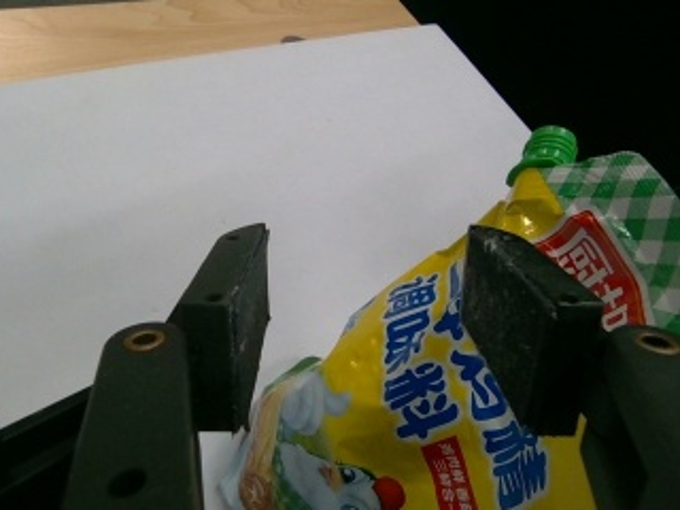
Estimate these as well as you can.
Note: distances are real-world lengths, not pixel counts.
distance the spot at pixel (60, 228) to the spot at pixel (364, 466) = 0.194 meters
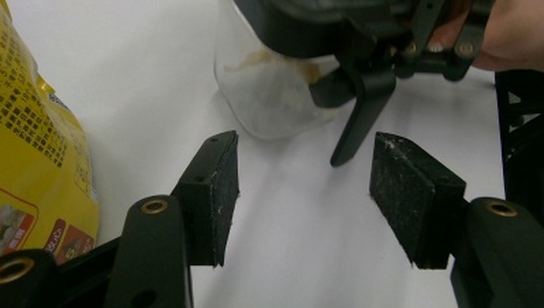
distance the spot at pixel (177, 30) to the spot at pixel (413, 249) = 0.226 meters
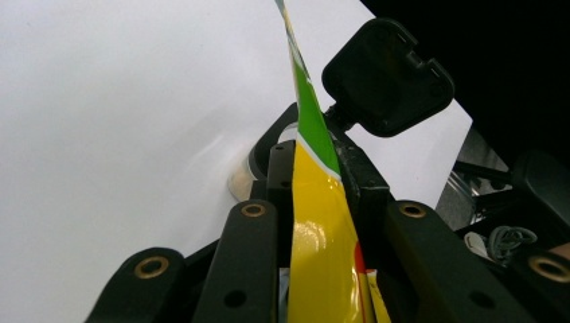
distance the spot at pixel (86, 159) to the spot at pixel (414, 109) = 0.245 meters
